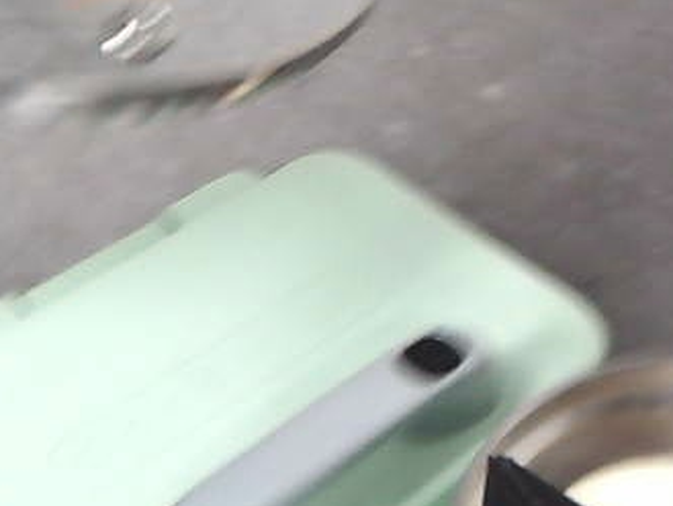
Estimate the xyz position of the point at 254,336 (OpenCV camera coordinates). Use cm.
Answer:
(-3.1, 3.2, 34.5)

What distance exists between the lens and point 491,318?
35.2cm

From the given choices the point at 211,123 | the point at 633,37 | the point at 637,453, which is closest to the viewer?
the point at 637,453

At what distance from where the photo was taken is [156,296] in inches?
14.21

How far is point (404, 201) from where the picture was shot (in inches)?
15.71

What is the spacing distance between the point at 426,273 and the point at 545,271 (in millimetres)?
149

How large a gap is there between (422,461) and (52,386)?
0.136 metres

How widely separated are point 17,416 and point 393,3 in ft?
1.519

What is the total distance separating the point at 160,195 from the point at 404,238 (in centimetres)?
20.7

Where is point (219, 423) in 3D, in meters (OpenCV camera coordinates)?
(-0.040, 0.059, 0.317)

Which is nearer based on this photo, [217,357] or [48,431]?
[48,431]

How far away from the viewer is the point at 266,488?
261 mm

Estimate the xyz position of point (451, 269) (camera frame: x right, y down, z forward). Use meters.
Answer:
(0.045, 0.007, 0.371)

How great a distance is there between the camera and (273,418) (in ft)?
1.045

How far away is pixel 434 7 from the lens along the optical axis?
2.229ft

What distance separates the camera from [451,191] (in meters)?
0.542

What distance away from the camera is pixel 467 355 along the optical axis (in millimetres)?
295

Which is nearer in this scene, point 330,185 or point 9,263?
point 330,185

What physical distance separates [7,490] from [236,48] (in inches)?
15.96

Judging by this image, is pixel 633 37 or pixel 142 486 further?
pixel 633 37

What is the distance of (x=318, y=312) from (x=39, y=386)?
0.355 ft

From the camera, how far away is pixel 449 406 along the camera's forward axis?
0.299 m

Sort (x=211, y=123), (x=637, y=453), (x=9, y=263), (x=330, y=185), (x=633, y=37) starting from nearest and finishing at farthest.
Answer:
(x=637, y=453)
(x=330, y=185)
(x=9, y=263)
(x=211, y=123)
(x=633, y=37)
